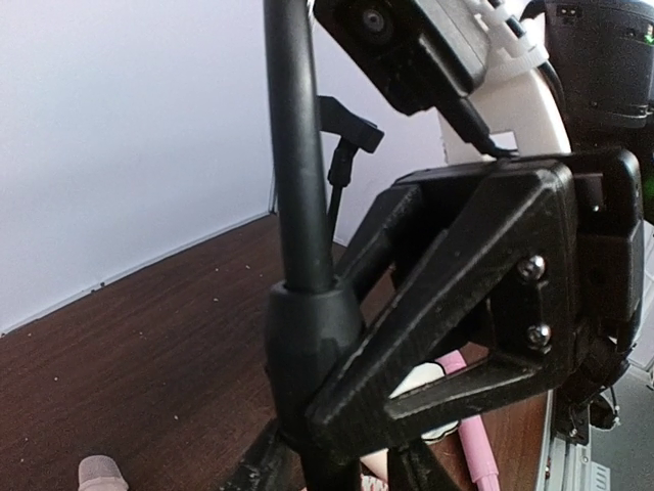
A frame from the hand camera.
Operator: Roughly how far is the spot at (x=371, y=464) from the spot at (x=393, y=423) in the actual scene (centimetres)? A rough figure will do.
Robot: The distance separating the spot at (x=371, y=464) and the spot at (x=393, y=423) is roughly 30 cm.
Operator: How far is the spot at (x=231, y=180) from where the picture was taken (centimetres)? A rough figure will do.
Robot: The estimated depth of the spot at (x=231, y=180) from the camera is 73 cm.
Operator: Is it the spot at (x=48, y=161) or the spot at (x=168, y=294) that's closer to the camera?
Robot: Of the spot at (x=48, y=161) and the spot at (x=168, y=294), the lower depth value goes to the spot at (x=48, y=161).
Operator: Estimate the camera's range to the spot at (x=371, y=464). [centimetres] A rough figure will do.
Robot: From where the picture was taken, the spot at (x=371, y=464) is about 31 cm away.
Operator: Is the spot at (x=198, y=391) less than 80 cm away from where the picture was taken?
Robot: yep
Operator: At what distance from the camera does the spot at (x=462, y=19) appear (centimetres)? A rough figure will do.
Robot: The z-distance from the camera to the spot at (x=462, y=19) is 7 cm.
